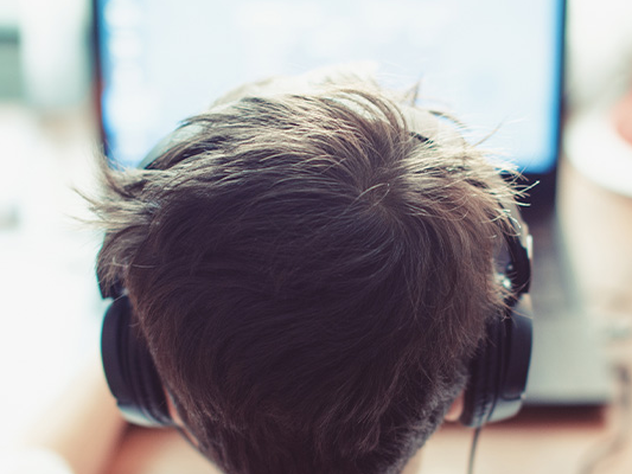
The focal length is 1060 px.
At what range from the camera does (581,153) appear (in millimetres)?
1251

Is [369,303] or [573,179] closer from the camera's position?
[369,303]

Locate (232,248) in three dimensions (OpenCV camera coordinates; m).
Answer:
(-0.04, 0.01, 0.54)

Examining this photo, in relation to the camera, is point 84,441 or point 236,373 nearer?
point 236,373

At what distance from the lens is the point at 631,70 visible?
132 centimetres

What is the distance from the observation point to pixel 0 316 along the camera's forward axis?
104cm

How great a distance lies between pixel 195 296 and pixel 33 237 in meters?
0.64

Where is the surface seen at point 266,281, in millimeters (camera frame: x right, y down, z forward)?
(-25, 22, 533)

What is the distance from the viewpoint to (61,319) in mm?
1035

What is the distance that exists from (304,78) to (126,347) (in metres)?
0.21

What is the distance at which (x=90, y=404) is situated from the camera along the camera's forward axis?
0.88m

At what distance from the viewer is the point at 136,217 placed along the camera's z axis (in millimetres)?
577

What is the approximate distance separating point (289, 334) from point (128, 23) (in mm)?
572

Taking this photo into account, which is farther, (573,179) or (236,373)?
(573,179)

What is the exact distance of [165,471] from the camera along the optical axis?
872 millimetres

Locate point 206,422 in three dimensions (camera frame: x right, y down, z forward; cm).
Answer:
(-6, 11, 61)

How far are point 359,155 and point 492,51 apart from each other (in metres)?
0.54

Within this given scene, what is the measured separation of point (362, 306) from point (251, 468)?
137 millimetres

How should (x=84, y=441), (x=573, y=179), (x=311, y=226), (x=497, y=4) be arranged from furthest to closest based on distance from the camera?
(x=573, y=179)
(x=497, y=4)
(x=84, y=441)
(x=311, y=226)

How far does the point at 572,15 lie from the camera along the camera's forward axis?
132 cm

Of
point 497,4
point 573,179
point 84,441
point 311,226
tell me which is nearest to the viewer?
point 311,226

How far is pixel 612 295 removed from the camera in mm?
1045

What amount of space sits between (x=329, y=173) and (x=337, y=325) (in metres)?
0.08
